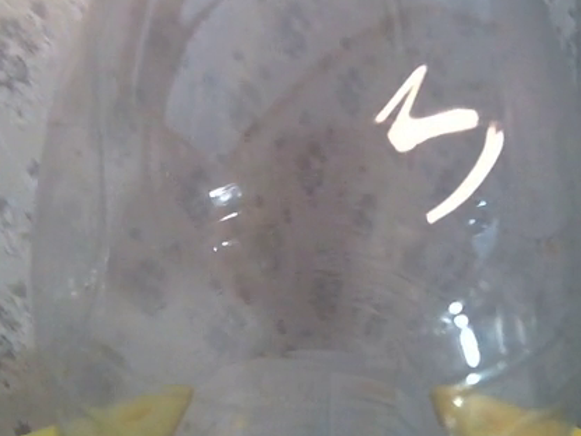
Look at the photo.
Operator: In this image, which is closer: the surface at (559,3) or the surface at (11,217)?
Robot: the surface at (11,217)
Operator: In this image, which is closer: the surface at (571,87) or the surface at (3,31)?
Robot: the surface at (3,31)
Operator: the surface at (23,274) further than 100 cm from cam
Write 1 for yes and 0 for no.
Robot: 0
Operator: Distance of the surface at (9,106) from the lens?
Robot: 38.7 cm
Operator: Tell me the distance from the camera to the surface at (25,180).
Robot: 40.0 cm
